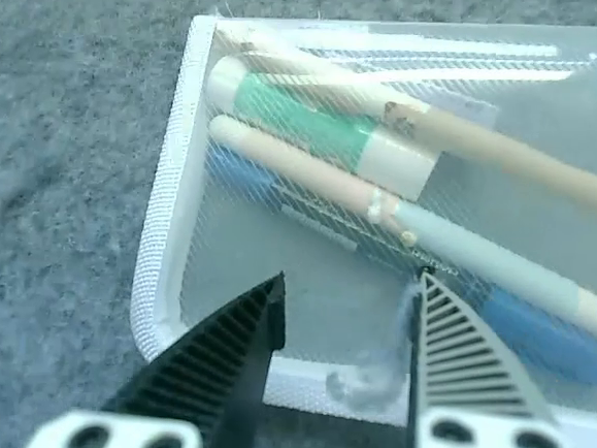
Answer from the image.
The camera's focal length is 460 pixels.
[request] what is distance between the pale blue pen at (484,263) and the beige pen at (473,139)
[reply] 3.8cm
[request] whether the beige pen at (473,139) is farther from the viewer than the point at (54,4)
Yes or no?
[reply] no
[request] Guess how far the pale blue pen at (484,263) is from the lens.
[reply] 13.7cm
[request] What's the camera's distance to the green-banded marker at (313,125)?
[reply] 15.0cm
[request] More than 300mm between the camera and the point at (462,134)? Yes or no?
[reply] no
